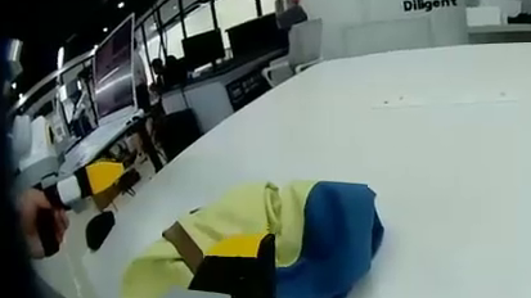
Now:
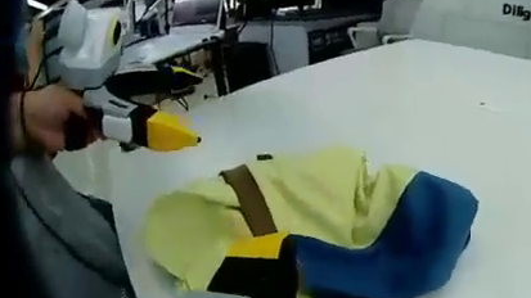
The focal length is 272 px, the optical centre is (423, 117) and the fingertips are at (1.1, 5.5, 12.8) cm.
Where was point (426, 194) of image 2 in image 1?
[324, 200]
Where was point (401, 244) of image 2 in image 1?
[314, 250]
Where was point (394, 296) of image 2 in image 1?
[323, 296]
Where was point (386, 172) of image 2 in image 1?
[289, 190]
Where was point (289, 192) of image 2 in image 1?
[216, 232]
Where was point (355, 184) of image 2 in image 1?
[265, 208]
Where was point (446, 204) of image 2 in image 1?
[343, 204]
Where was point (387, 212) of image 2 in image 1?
[299, 226]
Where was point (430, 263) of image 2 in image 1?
[340, 261]
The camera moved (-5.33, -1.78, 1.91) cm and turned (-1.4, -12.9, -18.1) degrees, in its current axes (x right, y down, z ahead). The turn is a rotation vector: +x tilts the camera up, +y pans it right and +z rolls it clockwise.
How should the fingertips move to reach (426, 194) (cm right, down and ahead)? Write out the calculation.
Same point in image 1: (324, 200)
Lens distortion: too large to triangulate
Depth ≈ 21.2 cm
Right of the camera ≈ 0.2 cm
Down from the camera ≈ 6.2 cm
From the fingertips = (right, down, depth) - fingertips = (0.2, 6.2, 21.2) - (1.1, 5.5, 12.8) = (-0.9, 0.7, 8.4) cm
If I closed now, would that point be between the fingertips? no
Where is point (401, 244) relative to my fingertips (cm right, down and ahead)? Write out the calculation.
Same point in image 1: (314, 250)
Lens distortion: too large to triangulate
Depth ≈ 19.2 cm
Right of the camera ≈ -1.7 cm
Down from the camera ≈ 9.8 cm
From the fingertips = (right, down, depth) - fingertips = (-1.7, 9.8, 19.2) - (1.1, 5.5, 12.8) = (-2.8, 4.3, 6.4) cm
If I closed now, would that point be between the fingertips? no
